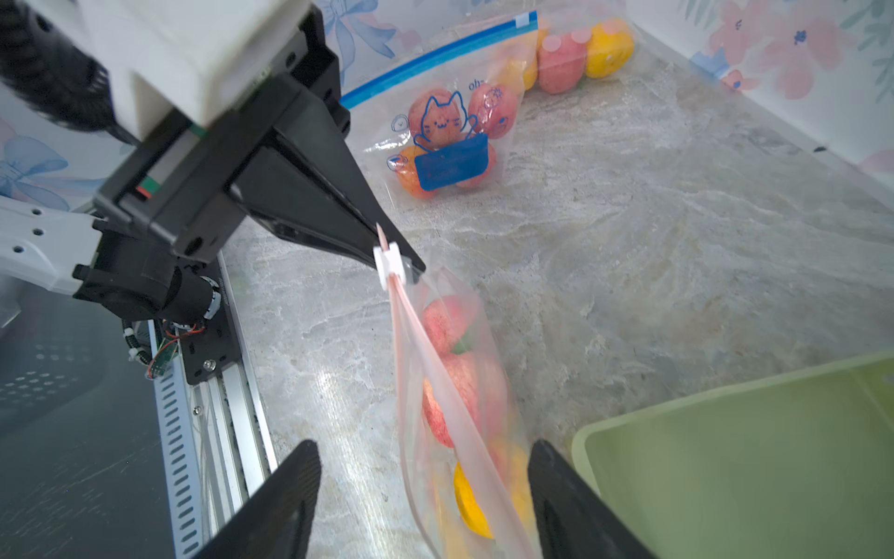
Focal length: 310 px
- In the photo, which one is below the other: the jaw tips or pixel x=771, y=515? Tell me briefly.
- Pixel x=771, y=515 appears below the jaw tips in the photo.
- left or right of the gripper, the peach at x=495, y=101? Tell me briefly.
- Right, that's it.
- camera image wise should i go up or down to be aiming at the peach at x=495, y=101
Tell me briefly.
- Needs to go up.
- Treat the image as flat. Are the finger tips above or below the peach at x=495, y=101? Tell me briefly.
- In the image, the finger tips are below the peach at x=495, y=101.
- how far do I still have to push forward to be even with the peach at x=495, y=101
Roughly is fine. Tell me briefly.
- Around 13 inches forward.
